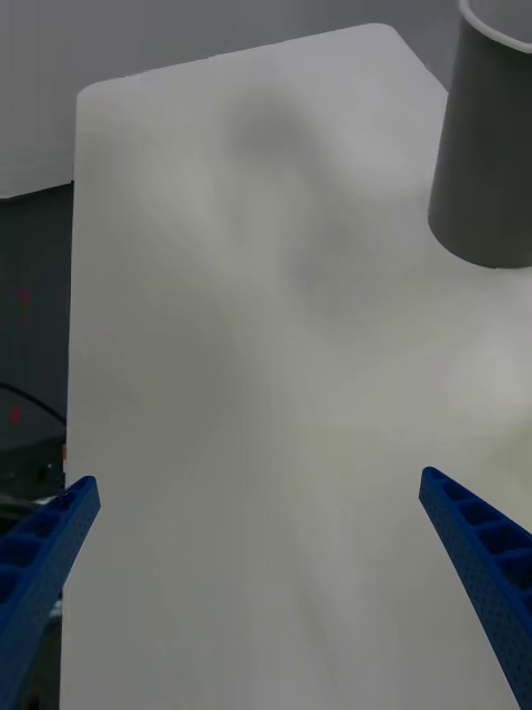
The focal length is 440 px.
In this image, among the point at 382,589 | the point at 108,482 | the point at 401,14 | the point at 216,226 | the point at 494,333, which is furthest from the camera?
the point at 401,14

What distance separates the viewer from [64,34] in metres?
1.425

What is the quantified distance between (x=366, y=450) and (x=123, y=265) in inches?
14.58

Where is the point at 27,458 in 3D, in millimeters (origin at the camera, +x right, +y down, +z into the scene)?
(-562, 239, 1034)

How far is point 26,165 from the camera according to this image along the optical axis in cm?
177.5

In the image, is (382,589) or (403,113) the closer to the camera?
(382,589)

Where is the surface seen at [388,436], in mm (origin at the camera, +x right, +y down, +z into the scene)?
(118, 72, 405)

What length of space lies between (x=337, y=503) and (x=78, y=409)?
0.275 m

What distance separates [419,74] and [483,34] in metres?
0.458

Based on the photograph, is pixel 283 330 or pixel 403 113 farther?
pixel 403 113

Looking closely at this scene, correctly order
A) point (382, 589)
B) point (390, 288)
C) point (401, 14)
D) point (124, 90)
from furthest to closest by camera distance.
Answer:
point (401, 14) → point (124, 90) → point (390, 288) → point (382, 589)

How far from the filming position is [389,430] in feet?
1.339

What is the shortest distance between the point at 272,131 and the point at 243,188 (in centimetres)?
13.8

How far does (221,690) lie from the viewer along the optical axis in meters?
0.315

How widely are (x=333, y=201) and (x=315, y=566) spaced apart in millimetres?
444

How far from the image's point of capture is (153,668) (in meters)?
0.325

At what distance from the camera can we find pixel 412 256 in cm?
51.5

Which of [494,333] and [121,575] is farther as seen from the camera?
[494,333]

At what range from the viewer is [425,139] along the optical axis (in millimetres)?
628

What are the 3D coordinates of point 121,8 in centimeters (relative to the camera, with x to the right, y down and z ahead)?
(-45.8, -114.1, 140.1)

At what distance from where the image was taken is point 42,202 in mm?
1893

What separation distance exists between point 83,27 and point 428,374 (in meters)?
1.665

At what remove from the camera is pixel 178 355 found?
473 millimetres
